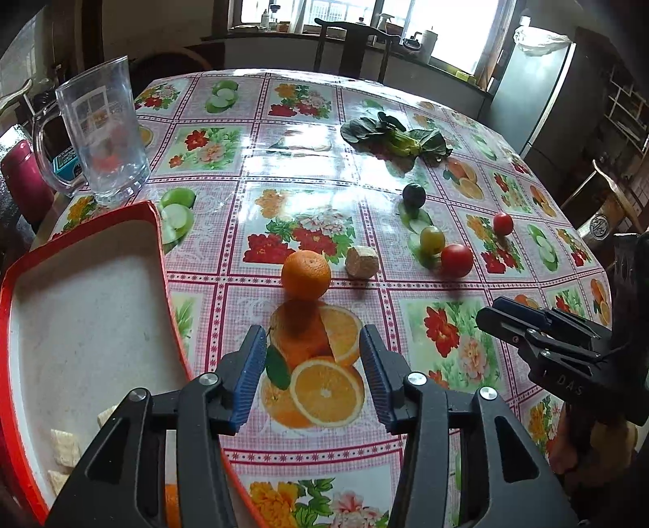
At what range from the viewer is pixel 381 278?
20.0cm

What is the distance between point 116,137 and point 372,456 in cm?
34.0

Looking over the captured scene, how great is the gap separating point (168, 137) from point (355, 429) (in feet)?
1.263

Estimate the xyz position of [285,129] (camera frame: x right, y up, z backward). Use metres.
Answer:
(-0.035, 0.185, -0.300)

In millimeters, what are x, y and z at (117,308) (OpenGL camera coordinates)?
(-148, -32, -146)

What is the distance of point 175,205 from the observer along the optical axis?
21.3cm

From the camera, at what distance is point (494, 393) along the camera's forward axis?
6.1 centimetres

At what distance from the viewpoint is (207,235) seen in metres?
0.198

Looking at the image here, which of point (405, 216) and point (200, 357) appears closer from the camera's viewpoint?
point (200, 357)

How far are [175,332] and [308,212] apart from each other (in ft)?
0.512

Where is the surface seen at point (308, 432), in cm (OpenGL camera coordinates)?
(-0.2, -10.0, -12.8)

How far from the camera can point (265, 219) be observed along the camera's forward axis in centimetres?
21.7

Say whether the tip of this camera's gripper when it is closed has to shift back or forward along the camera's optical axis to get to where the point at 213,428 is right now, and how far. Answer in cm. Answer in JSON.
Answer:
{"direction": "back", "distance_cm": 7.0}

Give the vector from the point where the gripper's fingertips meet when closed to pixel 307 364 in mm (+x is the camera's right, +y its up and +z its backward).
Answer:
(-3, -28, -23)

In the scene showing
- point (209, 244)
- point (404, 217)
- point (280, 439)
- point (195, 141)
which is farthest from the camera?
point (195, 141)

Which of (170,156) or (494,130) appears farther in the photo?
(494,130)

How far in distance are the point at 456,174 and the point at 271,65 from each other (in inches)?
52.88

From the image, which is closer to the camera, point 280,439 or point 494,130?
point 280,439

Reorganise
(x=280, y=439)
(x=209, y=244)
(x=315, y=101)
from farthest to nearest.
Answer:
(x=315, y=101) > (x=209, y=244) > (x=280, y=439)

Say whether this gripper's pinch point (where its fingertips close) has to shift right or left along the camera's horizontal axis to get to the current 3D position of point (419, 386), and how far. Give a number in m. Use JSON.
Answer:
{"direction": "right", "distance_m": 0.036}

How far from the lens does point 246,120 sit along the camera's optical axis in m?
0.298

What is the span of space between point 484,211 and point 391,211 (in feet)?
0.566

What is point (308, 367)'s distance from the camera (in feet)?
0.498

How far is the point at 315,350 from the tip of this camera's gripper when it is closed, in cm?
3.5

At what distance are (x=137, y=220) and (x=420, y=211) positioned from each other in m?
0.286

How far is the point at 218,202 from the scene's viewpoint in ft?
0.728

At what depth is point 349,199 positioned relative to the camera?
248 millimetres
